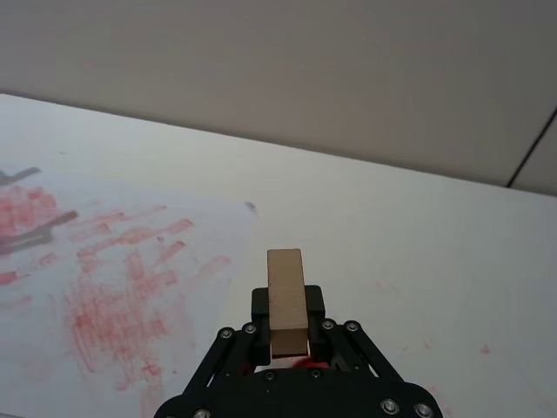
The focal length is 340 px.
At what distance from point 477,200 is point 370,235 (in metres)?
0.130

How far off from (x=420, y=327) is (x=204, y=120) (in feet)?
1.109

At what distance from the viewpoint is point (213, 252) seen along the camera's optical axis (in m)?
0.296

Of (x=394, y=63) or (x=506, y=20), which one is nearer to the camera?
(x=506, y=20)

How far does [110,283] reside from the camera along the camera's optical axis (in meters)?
0.269

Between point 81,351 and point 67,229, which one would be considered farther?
point 67,229

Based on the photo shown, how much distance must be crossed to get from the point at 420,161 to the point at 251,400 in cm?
35.3

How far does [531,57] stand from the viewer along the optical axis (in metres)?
0.295

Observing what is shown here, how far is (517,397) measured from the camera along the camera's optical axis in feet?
0.715

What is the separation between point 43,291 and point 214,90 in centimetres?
27.0

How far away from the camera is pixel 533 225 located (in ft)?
1.084

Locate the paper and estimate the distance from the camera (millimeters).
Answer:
[113, 261], 284 millimeters

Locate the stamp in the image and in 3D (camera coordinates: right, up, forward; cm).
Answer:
[288,300], at (0.5, -4.3, 15.9)

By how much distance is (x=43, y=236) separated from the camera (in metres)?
0.300

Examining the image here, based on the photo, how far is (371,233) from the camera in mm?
319

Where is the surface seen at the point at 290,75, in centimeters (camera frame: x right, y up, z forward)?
(1.3, 14.4, 36.7)

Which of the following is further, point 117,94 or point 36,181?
point 117,94

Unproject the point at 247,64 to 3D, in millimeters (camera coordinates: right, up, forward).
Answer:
(-34, 158, 372)

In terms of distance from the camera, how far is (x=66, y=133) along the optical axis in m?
0.408
